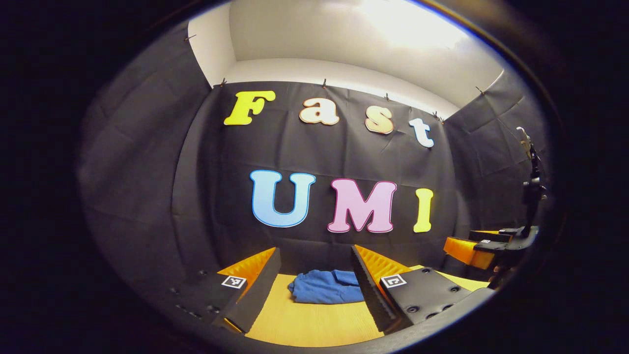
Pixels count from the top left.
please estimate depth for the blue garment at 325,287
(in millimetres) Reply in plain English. In this image, the depth of the blue garment at 325,287 is roughly 543 millimetres.
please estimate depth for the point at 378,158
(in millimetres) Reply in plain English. In this image, the depth of the point at 378,158 is roughly 814 millimetres.
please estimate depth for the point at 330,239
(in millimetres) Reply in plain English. In this image, the depth of the point at 330,239 is roughly 750 millimetres.
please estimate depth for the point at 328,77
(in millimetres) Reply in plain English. In this image, the depth of the point at 328,77 is roughly 1213 millimetres.
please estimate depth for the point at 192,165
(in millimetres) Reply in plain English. In this image, the depth of the point at 192,165 is roughly 740 millimetres.
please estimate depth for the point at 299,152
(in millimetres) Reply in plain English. In this image, the depth of the point at 299,152 is roughly 794 millimetres.
